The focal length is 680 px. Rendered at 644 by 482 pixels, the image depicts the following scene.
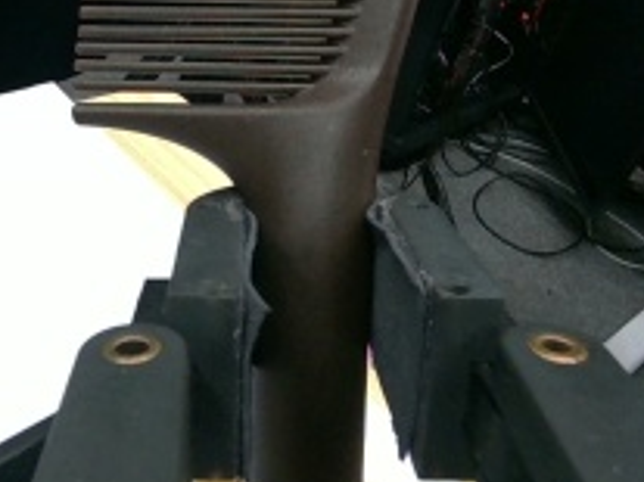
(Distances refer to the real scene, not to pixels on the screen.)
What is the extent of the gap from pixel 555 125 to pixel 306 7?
1.741 m

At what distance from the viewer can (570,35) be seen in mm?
1657

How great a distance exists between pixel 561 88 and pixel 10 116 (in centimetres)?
152.4

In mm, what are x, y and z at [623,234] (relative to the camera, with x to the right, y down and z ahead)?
(697, -17, 1657)

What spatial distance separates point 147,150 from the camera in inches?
16.50

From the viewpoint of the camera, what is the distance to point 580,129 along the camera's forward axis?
1.609 meters

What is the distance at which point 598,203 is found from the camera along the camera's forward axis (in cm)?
154.4

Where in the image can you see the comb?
(300, 113)

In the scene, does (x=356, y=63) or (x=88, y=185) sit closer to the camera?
(x=356, y=63)

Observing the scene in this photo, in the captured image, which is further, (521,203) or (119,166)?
(521,203)

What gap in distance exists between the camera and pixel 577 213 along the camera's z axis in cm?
168.3

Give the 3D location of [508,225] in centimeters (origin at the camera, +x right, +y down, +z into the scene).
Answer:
(42.0, -3.8, 159.7)

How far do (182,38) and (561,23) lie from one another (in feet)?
5.880

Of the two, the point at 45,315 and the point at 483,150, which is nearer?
the point at 45,315

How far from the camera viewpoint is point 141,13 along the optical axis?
8.4 cm

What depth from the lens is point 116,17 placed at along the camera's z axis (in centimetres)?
8.4

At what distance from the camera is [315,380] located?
9.1 centimetres

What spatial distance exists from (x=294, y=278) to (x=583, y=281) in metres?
1.526
